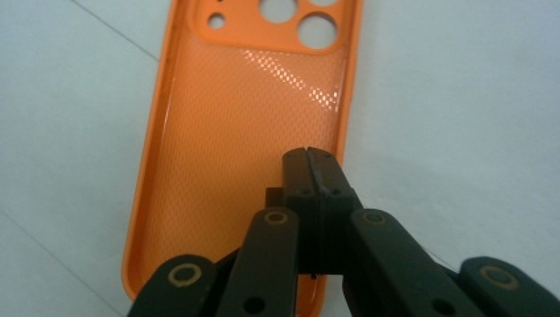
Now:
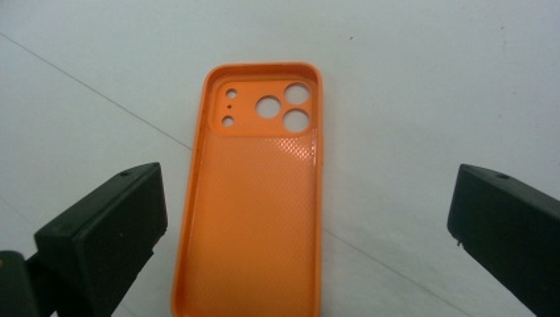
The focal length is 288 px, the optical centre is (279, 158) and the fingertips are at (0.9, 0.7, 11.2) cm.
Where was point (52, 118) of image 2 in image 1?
out of view
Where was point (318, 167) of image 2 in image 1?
[344, 104]
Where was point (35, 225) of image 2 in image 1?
out of view
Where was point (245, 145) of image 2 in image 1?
[239, 61]
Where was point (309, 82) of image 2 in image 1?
out of view
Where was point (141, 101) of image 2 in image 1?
out of view
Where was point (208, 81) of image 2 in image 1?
out of view
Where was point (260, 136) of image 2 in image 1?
[263, 49]
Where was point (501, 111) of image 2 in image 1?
out of view
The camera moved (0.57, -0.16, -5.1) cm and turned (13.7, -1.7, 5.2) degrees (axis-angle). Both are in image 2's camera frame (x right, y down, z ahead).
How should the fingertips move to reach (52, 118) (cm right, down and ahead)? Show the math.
Match in image 1: out of view, so can't triangulate
Depth by eye ≈ 20.6 cm
Right of the camera ≈ -16.4 cm
Down from the camera ≈ -2.9 cm
From the fingertips = (right, down, depth) - fingertips = (-16.4, -2.9, 20.6) - (0.9, 0.7, 11.2) = (-17.3, -3.6, 9.4) cm
If I closed now, would that point be between the fingertips? no
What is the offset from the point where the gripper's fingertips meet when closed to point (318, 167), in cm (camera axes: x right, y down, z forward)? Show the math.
Match in image 1: (344, 104)
Lens distortion: small
Without the rotation = (344, 104) rotated by (-13.7, 1.7, -5.2) degrees = (350, 167)
Disparity in x = 350 - 318 = 32 px
Pixels from centre = 350 - 279 = 71 px
Depth = (focal length × move right - pixels from centre × move ahead) / disparity = (288 × 0.57 - 71 × (-5.1)) / 32 = (164.16 - (-362.1)) / 32 = 526.26 / 32 = 16.4 cm
Right of the camera = (x - centre x) × depth / focal length = (318 - 279) × 16.4 / 288 = 2.2 cm
Down from the camera = (y - centre y) × depth / focal length = (167 - 158) × 16.4 / 288 = 0.5 cm
From the fingertips = (right, down, depth) - fingertips = (2.2, 0.5, 16.4) - (0.9, 0.7, 11.2) = (1.3, -0.2, 5.2) cm
If I closed now, would that point be between the fingertips? no
